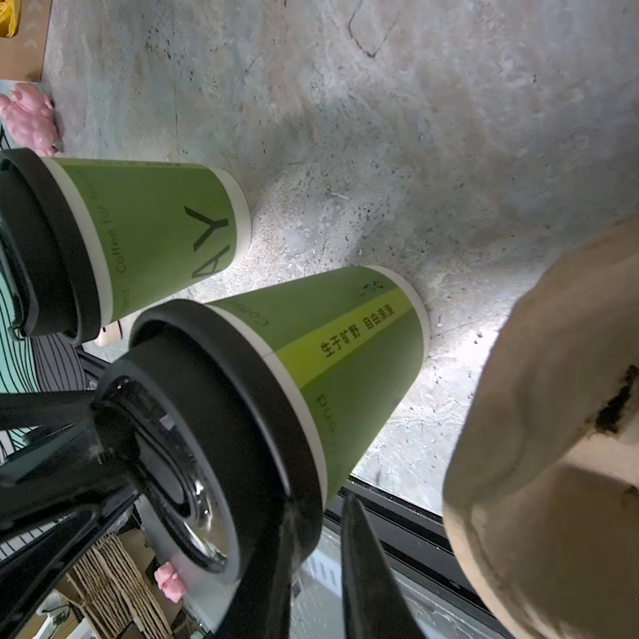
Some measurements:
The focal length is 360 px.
lateral gap from the jaws to the round black plastic sip lid at pixel column 29, row 222 - Left by 4.5 in.
up-down alignment to the round black plastic sip lid at pixel column 29, row 222, tool frame - Up by 2.1 in.
forward fingertip travel left to the round black plastic sip lid at pixel column 29, row 222 - 3.4 in.
